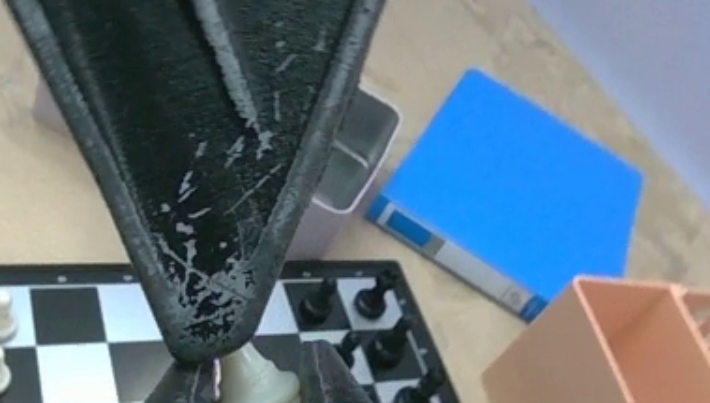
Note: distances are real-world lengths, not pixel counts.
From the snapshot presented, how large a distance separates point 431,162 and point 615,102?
0.272m

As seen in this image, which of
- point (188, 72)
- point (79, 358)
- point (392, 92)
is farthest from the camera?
point (392, 92)

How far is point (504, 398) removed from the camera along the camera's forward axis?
1.415ft

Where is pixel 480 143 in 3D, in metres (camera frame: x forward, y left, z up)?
(0.589, -0.086, 0.039)

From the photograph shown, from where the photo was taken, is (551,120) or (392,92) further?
(551,120)

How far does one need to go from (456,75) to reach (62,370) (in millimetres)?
422

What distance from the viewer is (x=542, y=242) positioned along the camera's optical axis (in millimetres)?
532

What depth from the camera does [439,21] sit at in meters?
0.715

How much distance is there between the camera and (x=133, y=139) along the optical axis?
0.114m

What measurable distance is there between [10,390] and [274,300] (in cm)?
13.7

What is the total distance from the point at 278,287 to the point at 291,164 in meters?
0.305

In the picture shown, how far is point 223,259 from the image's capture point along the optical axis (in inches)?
4.61

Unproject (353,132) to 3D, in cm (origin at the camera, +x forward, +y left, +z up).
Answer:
(49.6, 0.3, 4.1)

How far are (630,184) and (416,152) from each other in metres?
0.193

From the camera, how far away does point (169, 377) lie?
0.386 feet

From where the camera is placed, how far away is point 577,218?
0.574 m

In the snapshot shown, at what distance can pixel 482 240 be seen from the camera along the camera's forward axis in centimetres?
50.4

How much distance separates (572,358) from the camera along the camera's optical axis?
1.286 feet

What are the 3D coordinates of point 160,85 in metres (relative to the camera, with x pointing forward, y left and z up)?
(0.113, 0.027, 0.016)

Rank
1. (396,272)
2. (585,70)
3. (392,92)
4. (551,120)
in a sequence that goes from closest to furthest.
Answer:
1. (396,272)
2. (392,92)
3. (551,120)
4. (585,70)

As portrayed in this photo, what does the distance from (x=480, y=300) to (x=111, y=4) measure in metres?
0.406

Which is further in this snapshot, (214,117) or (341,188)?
(341,188)
